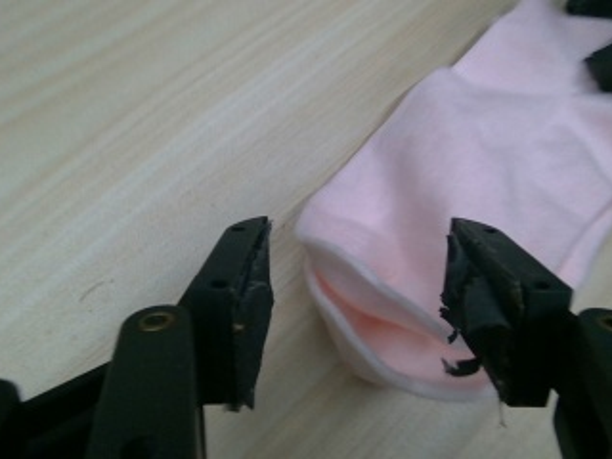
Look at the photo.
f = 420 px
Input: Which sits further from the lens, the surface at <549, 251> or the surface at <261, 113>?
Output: surface at <261, 113>
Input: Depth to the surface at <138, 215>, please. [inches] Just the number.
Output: 5.9
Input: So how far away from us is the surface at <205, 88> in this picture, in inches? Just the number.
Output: 6.5
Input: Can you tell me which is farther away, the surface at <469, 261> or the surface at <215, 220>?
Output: surface at <215, 220>
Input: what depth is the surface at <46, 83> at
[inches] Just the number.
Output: 6.4
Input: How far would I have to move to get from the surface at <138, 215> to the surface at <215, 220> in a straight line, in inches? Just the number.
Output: 1.1
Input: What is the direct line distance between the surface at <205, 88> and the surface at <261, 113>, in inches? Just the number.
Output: 1.0
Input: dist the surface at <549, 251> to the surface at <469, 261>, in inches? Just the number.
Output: 2.7
